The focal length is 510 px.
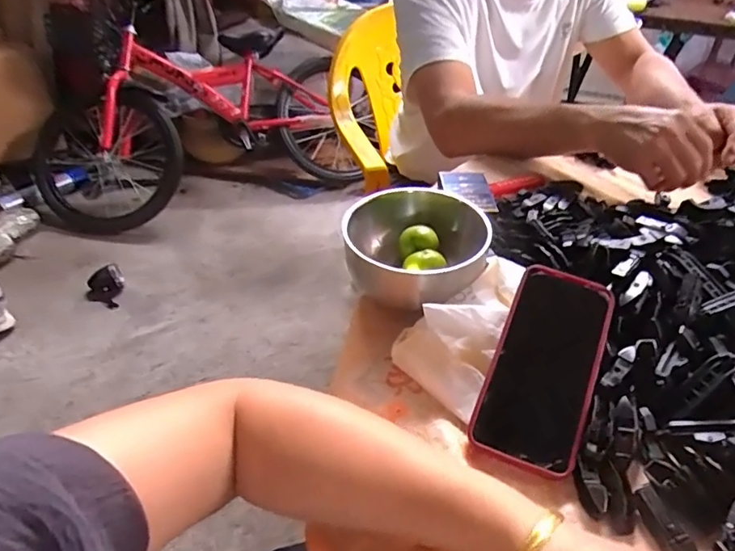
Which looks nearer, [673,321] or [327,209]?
[673,321]

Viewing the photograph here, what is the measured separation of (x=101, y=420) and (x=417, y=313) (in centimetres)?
22.8

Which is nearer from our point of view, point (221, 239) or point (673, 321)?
point (673, 321)

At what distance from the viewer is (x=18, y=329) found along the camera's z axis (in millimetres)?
1399

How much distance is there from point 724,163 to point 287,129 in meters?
1.394

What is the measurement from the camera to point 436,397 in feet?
1.266

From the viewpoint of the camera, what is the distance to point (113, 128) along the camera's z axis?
64.31 inches

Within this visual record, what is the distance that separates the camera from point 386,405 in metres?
0.386

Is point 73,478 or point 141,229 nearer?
point 73,478

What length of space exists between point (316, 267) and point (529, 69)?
0.946 metres

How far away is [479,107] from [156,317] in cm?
110.6

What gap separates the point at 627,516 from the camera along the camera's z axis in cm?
30.5

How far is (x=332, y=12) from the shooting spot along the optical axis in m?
1.804

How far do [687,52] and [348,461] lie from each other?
2340 millimetres

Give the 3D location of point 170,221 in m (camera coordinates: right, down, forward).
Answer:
(-0.593, -0.164, 1.685)

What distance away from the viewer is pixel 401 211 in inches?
19.49

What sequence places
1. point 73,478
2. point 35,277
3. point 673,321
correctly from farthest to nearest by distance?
point 35,277
point 673,321
point 73,478

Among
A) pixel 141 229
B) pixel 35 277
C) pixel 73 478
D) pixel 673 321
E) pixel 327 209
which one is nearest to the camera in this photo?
pixel 73 478

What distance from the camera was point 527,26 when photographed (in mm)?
834

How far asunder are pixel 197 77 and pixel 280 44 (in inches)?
11.71

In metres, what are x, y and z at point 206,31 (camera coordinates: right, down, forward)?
(-0.460, -0.715, 1.606)

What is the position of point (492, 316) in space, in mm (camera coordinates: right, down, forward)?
(100, 33, 398)

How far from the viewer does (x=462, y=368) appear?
38.4 cm
